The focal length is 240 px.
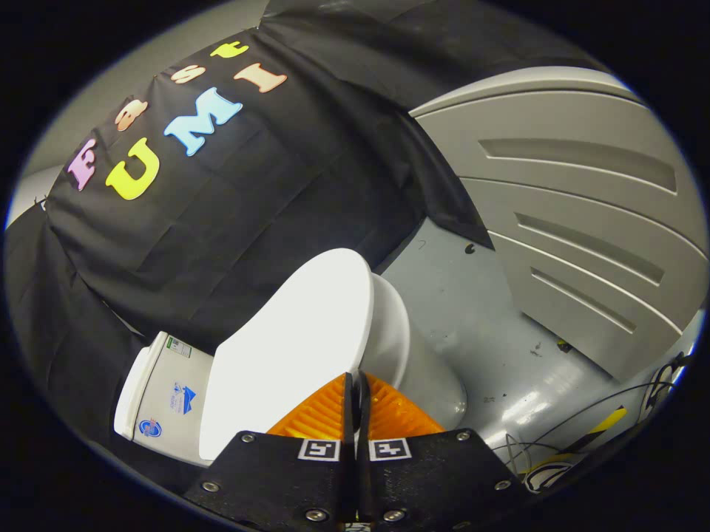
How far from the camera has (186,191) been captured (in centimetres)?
84.1

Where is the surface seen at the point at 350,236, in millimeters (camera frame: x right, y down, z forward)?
(-23, -161, 1128)

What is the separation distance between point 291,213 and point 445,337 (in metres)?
0.828

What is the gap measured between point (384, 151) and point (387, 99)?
0.323 m

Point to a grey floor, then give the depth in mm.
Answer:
[501,347], 521 mm

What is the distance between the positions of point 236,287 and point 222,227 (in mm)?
319

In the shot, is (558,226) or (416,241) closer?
(558,226)

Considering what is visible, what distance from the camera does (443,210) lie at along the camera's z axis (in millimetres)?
1028

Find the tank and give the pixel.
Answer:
(165, 399)

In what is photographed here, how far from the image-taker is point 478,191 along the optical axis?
0.309 m

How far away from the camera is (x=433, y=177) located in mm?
946

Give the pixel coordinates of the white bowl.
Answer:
(398, 347)

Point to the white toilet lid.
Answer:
[287,347]

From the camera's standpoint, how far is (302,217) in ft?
3.396

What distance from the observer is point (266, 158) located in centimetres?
91.2

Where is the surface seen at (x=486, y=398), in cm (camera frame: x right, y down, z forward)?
(32.2, 37.1, 44.5)

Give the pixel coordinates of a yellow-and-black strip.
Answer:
(609, 421)

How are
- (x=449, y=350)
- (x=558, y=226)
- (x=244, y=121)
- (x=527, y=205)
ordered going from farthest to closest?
1. (x=244, y=121)
2. (x=449, y=350)
3. (x=527, y=205)
4. (x=558, y=226)

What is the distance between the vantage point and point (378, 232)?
1168mm

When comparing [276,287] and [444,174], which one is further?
[276,287]

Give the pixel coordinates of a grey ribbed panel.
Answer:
(583, 222)

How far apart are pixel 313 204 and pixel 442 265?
2.037 ft

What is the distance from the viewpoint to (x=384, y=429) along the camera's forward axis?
77 mm
